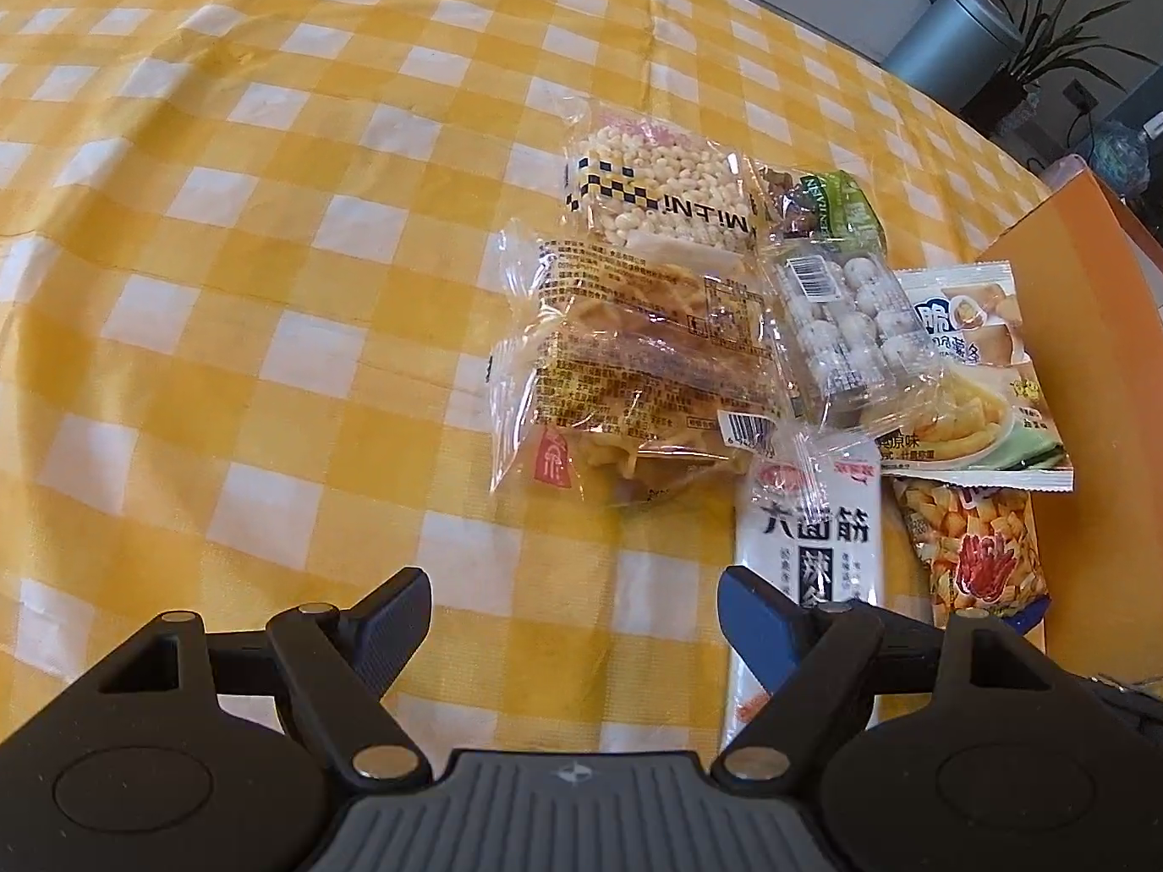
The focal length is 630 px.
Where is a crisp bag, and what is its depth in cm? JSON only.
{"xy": [633, 373], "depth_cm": 19.1}
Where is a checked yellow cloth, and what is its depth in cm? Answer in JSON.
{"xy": [215, 148], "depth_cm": 20.5}
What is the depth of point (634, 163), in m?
0.24
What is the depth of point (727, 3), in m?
0.39
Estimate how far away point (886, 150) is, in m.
0.37
